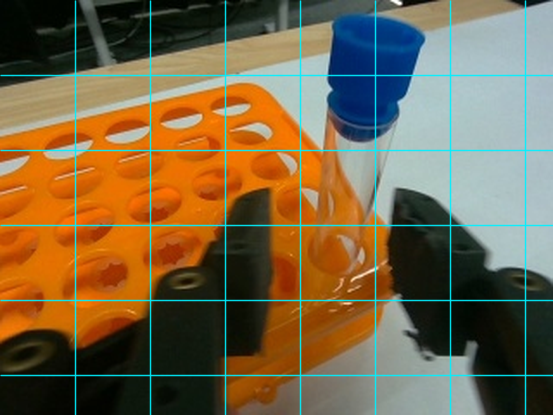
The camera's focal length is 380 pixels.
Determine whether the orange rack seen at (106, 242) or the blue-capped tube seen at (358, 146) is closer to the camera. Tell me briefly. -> The blue-capped tube is closer to the camera.
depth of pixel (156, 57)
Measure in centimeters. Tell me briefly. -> It's roughly 34cm from the lens.
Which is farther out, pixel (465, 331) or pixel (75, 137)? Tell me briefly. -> I'd go with pixel (75, 137).
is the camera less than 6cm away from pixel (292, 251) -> no
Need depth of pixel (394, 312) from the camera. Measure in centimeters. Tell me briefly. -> About 15cm from the camera.
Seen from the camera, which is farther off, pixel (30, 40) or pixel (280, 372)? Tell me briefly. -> Pixel (30, 40), I'd say.
